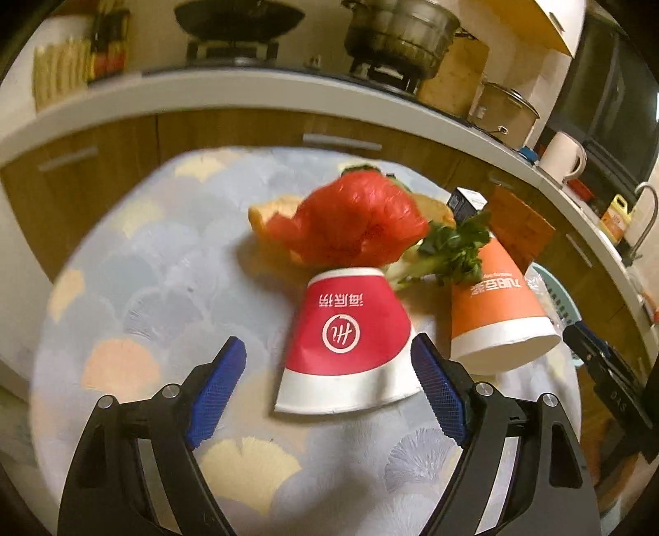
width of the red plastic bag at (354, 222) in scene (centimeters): 7
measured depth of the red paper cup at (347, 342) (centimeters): 13
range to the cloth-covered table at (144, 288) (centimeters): 14
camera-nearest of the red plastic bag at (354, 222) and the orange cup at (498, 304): red plastic bag
